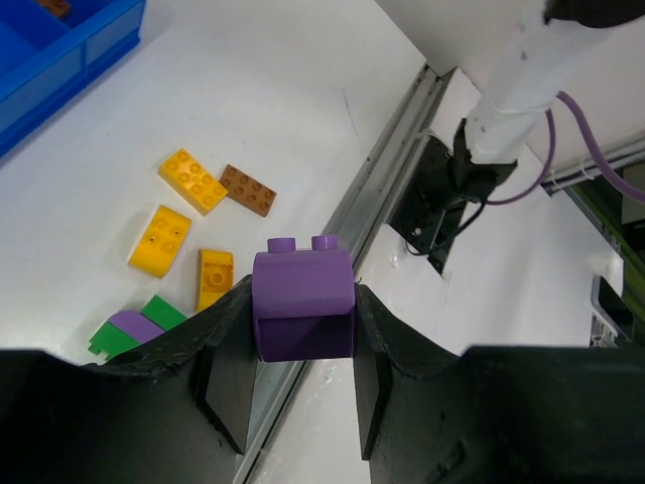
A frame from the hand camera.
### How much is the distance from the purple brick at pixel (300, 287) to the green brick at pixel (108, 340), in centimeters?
25.7

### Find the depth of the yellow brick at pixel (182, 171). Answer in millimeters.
390

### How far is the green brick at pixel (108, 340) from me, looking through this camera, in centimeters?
31.1

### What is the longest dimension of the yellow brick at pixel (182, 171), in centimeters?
6.2

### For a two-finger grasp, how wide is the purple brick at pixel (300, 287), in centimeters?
3.1

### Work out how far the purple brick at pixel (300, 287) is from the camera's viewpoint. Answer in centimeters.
12.2

